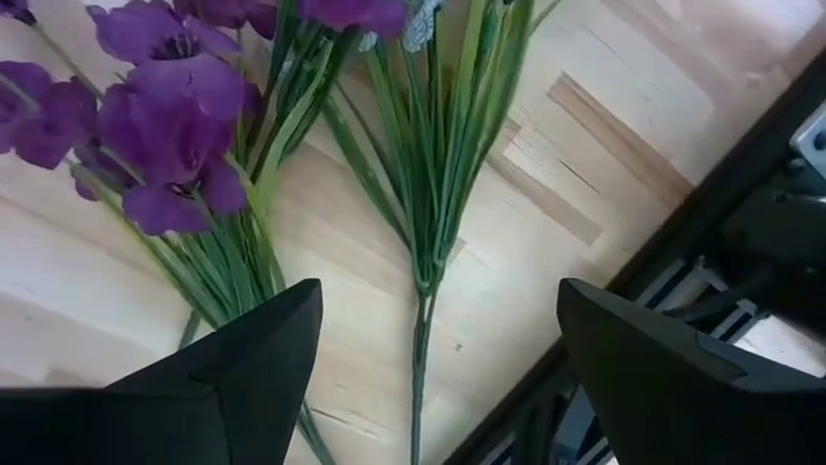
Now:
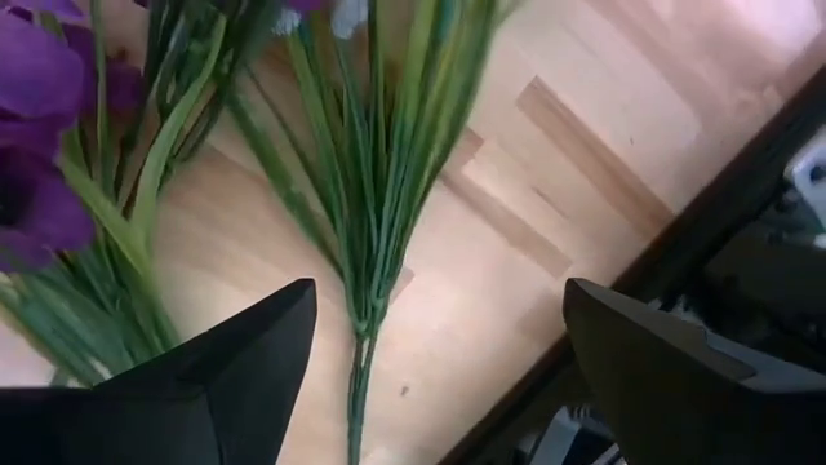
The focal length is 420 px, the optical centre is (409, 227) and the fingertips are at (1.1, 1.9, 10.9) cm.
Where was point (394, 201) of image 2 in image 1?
[451, 178]
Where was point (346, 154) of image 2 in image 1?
[412, 141]
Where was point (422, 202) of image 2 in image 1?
[473, 179]
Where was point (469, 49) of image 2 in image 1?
[508, 54]
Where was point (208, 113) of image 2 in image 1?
[309, 115]
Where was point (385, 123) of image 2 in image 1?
[443, 116]
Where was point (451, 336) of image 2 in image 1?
[497, 300]
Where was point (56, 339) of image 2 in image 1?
[199, 291]
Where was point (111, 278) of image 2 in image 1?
[238, 242]
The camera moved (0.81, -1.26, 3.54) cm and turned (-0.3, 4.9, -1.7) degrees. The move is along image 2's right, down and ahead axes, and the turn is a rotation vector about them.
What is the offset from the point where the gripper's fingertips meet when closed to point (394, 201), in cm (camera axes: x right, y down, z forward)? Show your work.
Same point in image 1: (451, 178)
Lens distortion: small
With the camera's turn undone = (451, 178) rotated by (0.3, -4.9, 1.7) degrees = (416, 177)
Parallax in y = 177 - 201 = -24 px
Pixels from centre = 177 - 227 = -50 px
Depth = (focal length × move down - pixels from centre × move ahead) / parallax = (420 × (-1.26) - (-50) × 3.54) / (-24) = (-529.2 - (-177)) / (-24) = -352.2 / (-24) = 14.7 cm
Right of the camera = (x - centre x) × depth / focal length = (394 - 409) × 14.7 / 420 = -0.5 cm
Down from the camera = (y - centre y) × depth / focal length = (201 - 227) × 14.7 / 420 = -0.9 cm
Offset = (right, down, depth) - fingertips = (-0.5, -0.9, 14.7) - (1.1, 1.9, 10.9) = (-1.6, -2.8, 3.8) cm
Between the fingers? no
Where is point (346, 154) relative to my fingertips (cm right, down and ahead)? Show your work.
Same point in image 1: (412, 141)
Lens distortion: small
With the camera's turn undone = (412, 141) rotated by (0.3, -4.9, 1.7) degrees = (379, 138)
Parallax in x = 379 - 346 = 33 px
Pixels from centre = 379 - 409 = -30 px
Depth = (focal length × move right - pixels from centre × move ahead) / parallax = (420 × 0.81 - (-30) × 3.54) / 33 = (340.2 - (-106.2)) / 33 = 446.4 / 33 = 13.5 cm
Right of the camera = (x - centre x) × depth / focal length = (346 - 409) × 13.5 / 420 = -2.0 cm
Down from the camera = (y - centre y) × depth / focal length = (154 - 227) × 13.5 / 420 = -2.3 cm
Offset = (right, down, depth) - fingertips = (-2.0, -2.3, 13.5) - (1.1, 1.9, 10.9) = (-3.1, -4.2, 2.6) cm
Between the fingers? no
